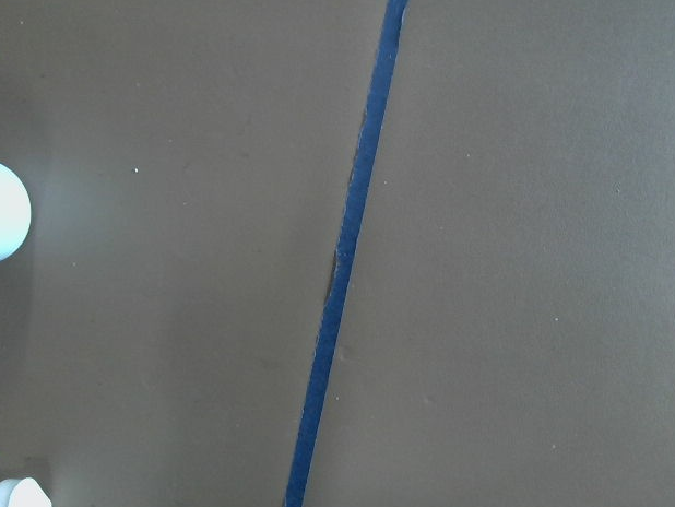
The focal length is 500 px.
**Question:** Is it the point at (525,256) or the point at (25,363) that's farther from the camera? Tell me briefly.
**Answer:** the point at (25,363)

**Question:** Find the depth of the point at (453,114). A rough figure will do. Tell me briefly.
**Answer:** Approximately 25cm.

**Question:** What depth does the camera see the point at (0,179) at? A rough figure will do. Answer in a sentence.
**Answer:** I'd say 26cm.

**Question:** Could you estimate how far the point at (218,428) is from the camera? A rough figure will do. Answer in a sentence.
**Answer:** It's about 27cm away.

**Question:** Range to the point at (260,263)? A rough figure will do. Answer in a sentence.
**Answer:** Its depth is about 27cm.

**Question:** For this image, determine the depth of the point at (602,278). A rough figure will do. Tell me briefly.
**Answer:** Somewhere near 24cm.

